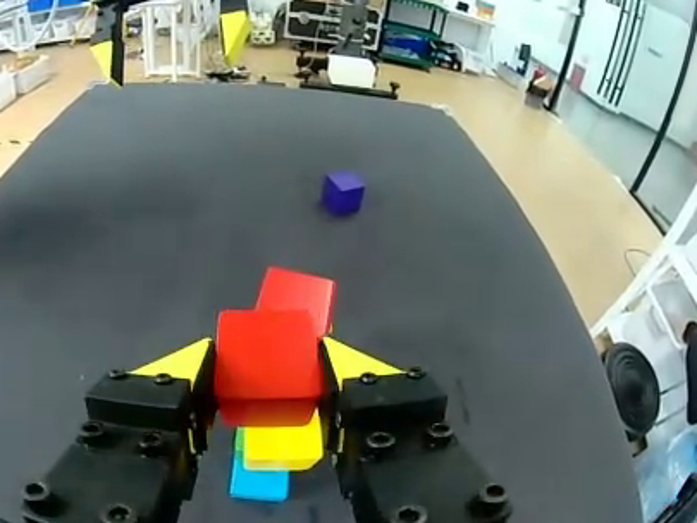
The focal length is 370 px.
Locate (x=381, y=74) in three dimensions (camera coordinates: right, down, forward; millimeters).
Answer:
(367, -1740, 3123)

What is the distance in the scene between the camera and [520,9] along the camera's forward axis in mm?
3556

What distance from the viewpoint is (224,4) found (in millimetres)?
204

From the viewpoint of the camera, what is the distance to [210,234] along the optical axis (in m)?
0.31

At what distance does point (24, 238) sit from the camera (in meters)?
0.25

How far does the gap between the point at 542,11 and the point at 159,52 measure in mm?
4542

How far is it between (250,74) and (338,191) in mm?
2708

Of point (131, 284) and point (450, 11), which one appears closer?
point (131, 284)

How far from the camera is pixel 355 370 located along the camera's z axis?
8.7 cm

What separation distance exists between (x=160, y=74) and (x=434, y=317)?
283.6 cm

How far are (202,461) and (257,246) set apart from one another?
191mm

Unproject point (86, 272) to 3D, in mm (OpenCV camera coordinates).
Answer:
(-215, 16, 248)

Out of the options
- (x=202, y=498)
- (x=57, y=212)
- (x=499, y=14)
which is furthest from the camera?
(x=499, y=14)

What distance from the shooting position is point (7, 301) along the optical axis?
20.1 centimetres

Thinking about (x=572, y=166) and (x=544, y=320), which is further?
(x=572, y=166)

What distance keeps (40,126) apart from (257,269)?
7.684 ft

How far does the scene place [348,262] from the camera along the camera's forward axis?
1.073 feet

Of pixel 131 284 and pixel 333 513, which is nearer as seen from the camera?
pixel 333 513

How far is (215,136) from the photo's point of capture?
1.396 feet

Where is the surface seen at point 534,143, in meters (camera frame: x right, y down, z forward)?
(1.656, -0.936, 2.749)

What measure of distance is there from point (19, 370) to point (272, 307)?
0.705 feet

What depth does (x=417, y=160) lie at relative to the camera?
0.48 meters

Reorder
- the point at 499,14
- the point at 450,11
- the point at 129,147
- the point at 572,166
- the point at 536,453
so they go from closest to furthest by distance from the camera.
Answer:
1. the point at 536,453
2. the point at 129,147
3. the point at 572,166
4. the point at 450,11
5. the point at 499,14
